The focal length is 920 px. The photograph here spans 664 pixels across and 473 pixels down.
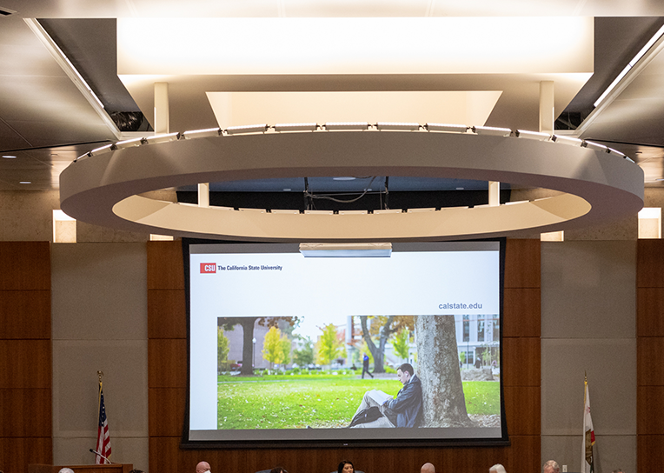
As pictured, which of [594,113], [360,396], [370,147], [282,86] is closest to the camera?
[370,147]

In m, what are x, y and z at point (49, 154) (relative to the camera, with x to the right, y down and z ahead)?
(-3.56, -1.03, 11.67)

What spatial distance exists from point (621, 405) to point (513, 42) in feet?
27.7

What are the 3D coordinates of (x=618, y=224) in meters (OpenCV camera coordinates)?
(4.54, -0.18, 14.56)

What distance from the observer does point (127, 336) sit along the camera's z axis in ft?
47.3

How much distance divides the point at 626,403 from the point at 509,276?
272 centimetres

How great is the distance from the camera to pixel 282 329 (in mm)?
14123

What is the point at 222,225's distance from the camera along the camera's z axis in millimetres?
9470

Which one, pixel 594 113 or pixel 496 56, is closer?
pixel 496 56

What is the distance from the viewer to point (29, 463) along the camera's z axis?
14.2 meters

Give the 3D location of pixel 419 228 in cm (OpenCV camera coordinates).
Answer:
(92, -9, 973)

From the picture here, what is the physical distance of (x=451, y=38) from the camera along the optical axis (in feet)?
25.2

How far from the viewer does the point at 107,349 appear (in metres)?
14.4

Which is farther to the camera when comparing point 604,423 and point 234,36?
point 604,423

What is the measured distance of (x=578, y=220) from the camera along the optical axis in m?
8.74

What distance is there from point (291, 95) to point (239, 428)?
6.98m

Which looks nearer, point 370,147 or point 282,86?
point 370,147

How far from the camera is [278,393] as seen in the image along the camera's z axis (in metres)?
14.1

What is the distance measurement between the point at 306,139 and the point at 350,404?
8.07 m

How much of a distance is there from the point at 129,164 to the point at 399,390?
803cm

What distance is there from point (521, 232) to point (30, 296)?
8.37 metres

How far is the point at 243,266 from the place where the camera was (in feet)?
46.5

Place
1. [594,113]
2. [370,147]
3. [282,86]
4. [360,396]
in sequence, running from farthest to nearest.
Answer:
[360,396], [594,113], [282,86], [370,147]
